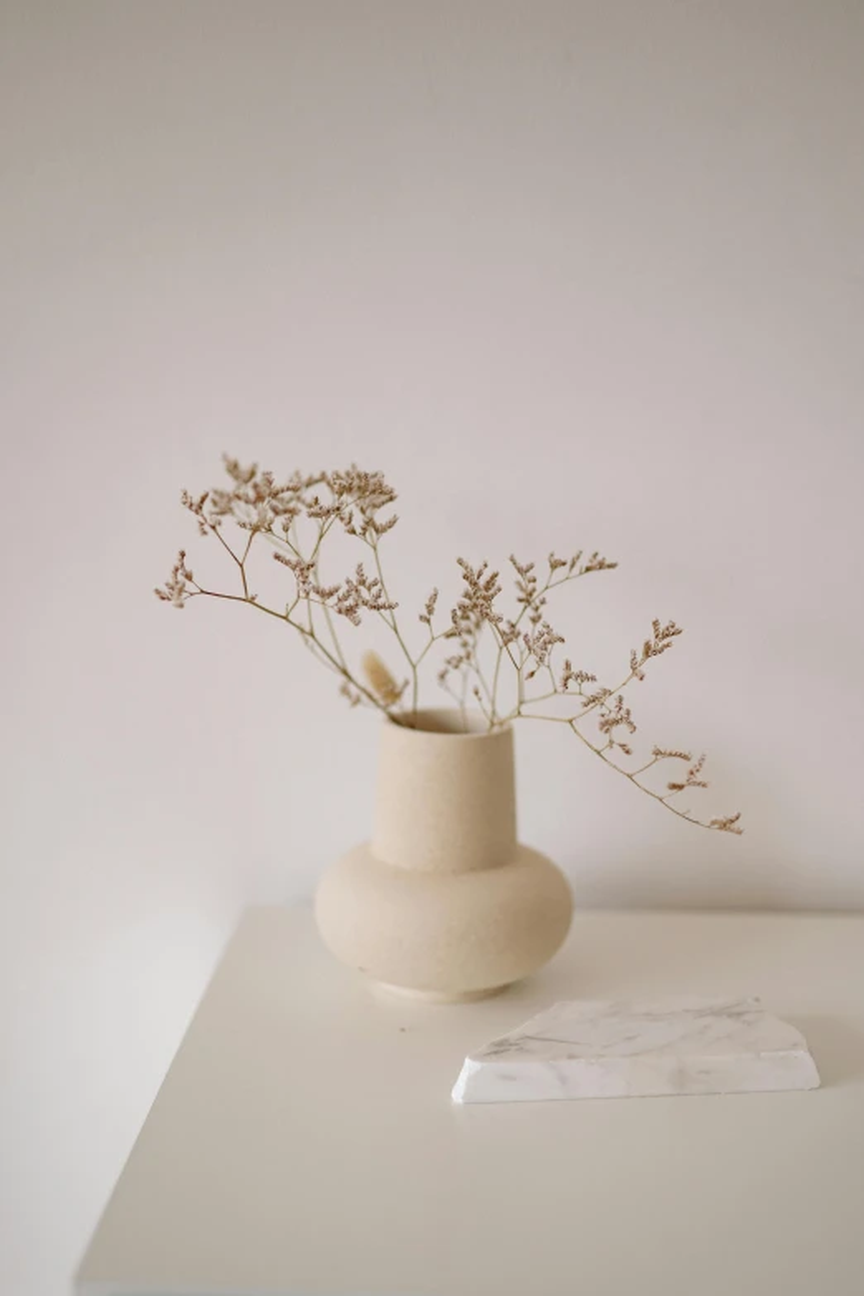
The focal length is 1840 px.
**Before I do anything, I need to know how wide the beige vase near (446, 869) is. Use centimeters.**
~16.8 cm.

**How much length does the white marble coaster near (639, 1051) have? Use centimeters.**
~18.6 cm.

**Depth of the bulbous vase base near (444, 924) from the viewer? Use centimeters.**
~105.0 cm.

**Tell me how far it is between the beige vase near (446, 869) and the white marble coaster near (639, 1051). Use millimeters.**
~158 mm.

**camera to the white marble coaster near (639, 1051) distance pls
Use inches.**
~39.4 in.

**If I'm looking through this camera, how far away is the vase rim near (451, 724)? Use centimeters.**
~113.6 cm.

